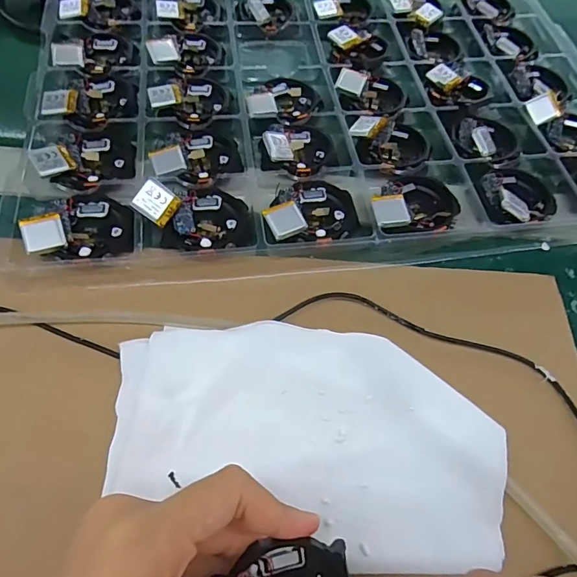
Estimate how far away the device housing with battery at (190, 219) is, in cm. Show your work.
Endpoints: (131, 205), (254, 224)
Physical size ~ 7.6 cm
Size in pixels = sqrt((254 - 131)**2 + (224 - 205)**2) = 124 px
Focal length ~ 450 px
Depth = focal length * physical size / size in pixels = 450 * 7.6 / 124 = 27.6 cm
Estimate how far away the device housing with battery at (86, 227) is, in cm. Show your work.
Endpoints: (38, 215), (134, 215)
Physical size ~ 5.7 cm
Size in pixels = 134 - 38 = 96 px
Depth = focal length * physical size / size in pixels = 450 * 5.7 / 96 = 26.7 cm
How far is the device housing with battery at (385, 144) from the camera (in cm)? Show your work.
Endpoints: (355, 145), (428, 145)
Physical size ~ 5.2 cm
Size in pixels = 428 - 355 = 73 px
Depth = focal length * physical size / size in pixels = 450 * 5.2 / 73 = 32.1 cm
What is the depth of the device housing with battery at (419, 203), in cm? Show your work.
Endpoints: (378, 197), (456, 197)
Physical size ~ 5.1 cm
Size in pixels = 456 - 378 = 78 px
Depth = focal length * physical size / size in pixels = 450 * 5.1 / 78 = 29.4 cm
